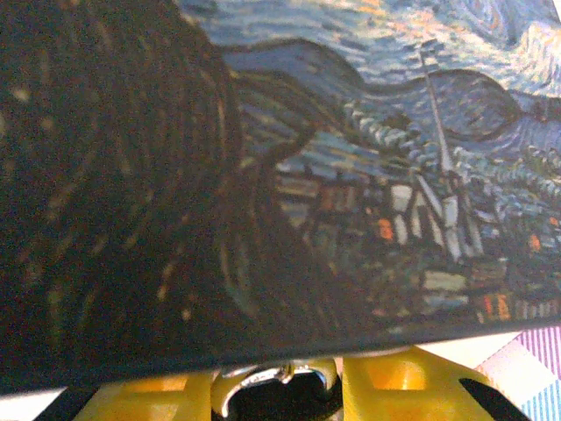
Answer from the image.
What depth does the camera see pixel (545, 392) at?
0.633 m
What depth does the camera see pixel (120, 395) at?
0.058 m
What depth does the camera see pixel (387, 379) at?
0.063 m
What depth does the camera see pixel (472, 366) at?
0.642 m
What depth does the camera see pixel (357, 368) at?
0.067 m
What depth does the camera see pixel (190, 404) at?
0.057 m
